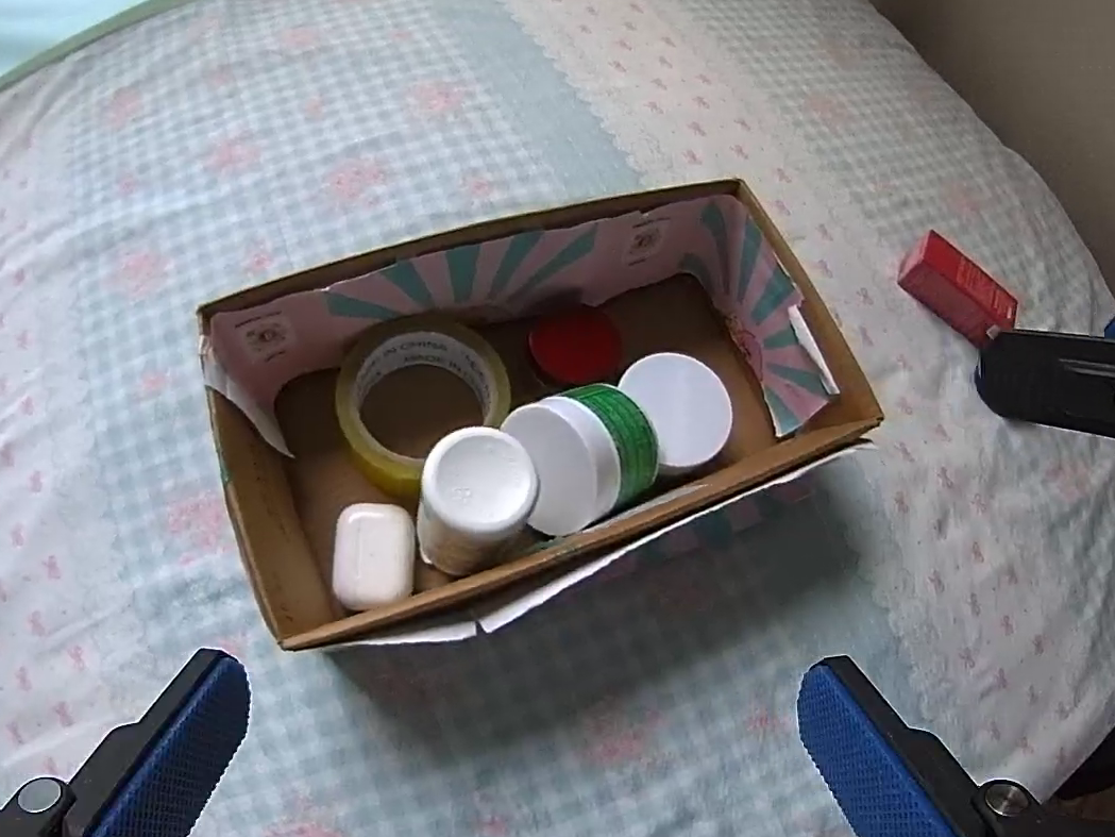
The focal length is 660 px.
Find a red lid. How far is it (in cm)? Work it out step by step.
Pixel: (576, 347)
Edge pixels: (529, 354), (620, 338)
Apparent span = √((620 − 529)² + (354 − 338)²) = 92 px
Real span ≈ 5.4 cm
Depth = focal length × real span ÷ apparent span = 660 × 5.4 ÷ 92 = 38.7 cm
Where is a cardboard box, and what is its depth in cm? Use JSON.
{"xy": [688, 270], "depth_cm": 42.7}
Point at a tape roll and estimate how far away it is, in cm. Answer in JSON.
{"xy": [405, 341], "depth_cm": 36.5}
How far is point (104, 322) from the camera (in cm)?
38.4
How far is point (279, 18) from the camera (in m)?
0.48
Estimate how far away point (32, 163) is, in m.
0.42
